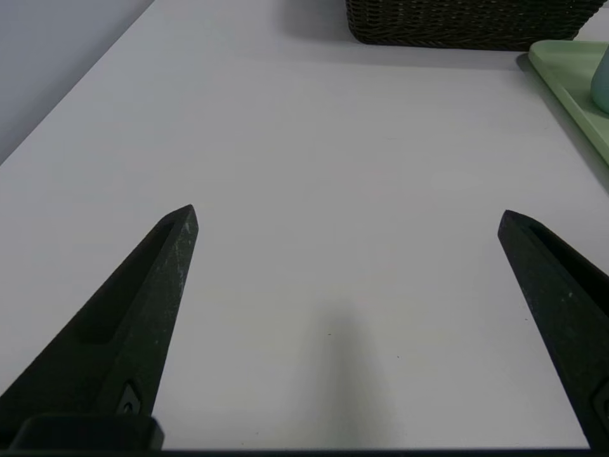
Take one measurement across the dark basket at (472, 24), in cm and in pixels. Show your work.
Actual size ≈ 23.7 cm
Opposite edges: (349, 25), (582, 25)
Size in pixels = 582 − 349 = 233 px
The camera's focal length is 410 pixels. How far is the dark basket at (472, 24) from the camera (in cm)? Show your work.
Distance from the camera = focal length × actual size ÷ size in pixels = 410 × 23.7 ÷ 233 = 41.7 cm
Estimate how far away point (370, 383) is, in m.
0.18
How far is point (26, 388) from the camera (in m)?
0.06
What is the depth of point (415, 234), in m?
0.24
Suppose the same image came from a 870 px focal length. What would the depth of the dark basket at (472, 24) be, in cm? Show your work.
Distance from the camera = focal length × actual size ÷ size in pixels = 870 × 23.7 ÷ 233 = 88.5 cm
